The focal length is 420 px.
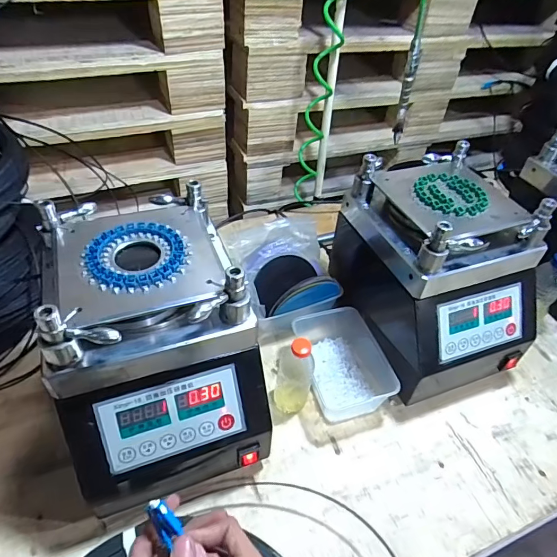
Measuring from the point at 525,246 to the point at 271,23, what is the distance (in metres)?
0.626

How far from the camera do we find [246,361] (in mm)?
484

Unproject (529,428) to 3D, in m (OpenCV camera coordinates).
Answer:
(0.389, 0.233, 0.649)

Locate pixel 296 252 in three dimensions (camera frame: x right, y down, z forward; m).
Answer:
(0.033, -0.046, 0.755)

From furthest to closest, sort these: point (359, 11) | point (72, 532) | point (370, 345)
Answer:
1. point (359, 11)
2. point (370, 345)
3. point (72, 532)

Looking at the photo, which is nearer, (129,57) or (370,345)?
(370,345)

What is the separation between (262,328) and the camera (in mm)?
706

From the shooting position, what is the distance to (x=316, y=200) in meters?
1.054

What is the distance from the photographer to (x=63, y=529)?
507 millimetres

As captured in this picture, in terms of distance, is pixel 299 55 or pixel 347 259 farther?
pixel 299 55

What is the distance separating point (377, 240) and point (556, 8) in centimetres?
96.7

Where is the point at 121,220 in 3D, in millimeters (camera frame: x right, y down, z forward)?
(-190, -70, 507)

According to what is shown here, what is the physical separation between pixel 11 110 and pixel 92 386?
710 mm

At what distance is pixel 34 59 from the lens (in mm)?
728

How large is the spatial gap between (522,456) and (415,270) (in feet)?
1.106

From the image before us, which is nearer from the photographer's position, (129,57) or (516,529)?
(516,529)

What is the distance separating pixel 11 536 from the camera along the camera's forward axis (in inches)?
19.73

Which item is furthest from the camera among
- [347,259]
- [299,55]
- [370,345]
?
[299,55]

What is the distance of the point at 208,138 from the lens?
3.103 feet

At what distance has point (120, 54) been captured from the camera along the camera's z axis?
0.784 m

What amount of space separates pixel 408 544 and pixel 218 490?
0.820 ft

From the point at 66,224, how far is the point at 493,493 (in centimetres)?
66.4

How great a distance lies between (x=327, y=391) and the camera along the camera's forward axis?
66.6 cm
